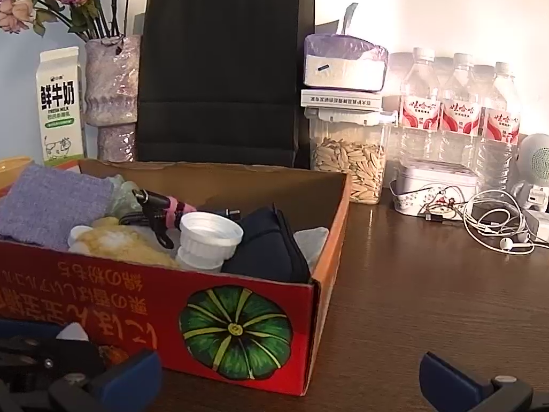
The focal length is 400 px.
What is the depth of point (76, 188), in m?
0.34
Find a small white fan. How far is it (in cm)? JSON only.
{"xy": [541, 162], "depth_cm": 48.9}
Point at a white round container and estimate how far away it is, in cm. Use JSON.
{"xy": [209, 237], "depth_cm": 24.3}
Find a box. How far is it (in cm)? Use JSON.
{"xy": [129, 307], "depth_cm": 20.3}
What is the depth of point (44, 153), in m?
0.55
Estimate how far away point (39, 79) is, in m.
0.50
